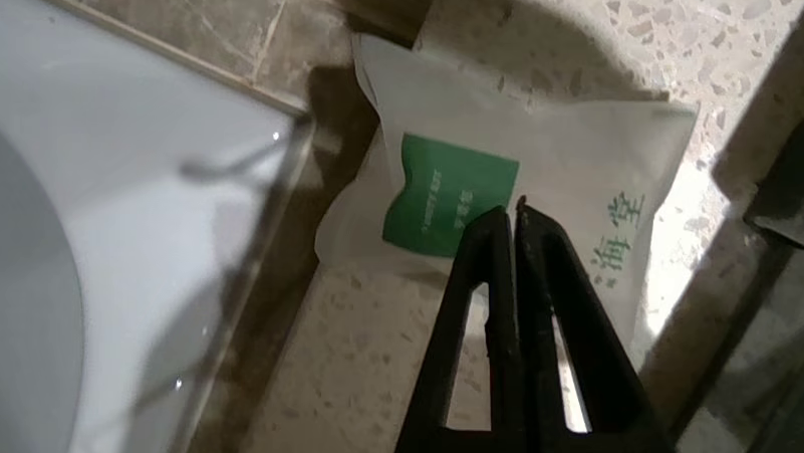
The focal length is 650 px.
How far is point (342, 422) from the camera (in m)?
0.20
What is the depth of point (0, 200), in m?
0.44
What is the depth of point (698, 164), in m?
0.18
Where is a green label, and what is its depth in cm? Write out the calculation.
Pixel: (460, 180)
Edges: (434, 255), (462, 147)
Size in the image = sqrt((462 - 434)^2 + (255 - 147)^2) = 112 px
Actual size: about 2.6 cm
Depth = focal length * actual size / size in the image = 650 * 2.6 / 112 = 15.1 cm
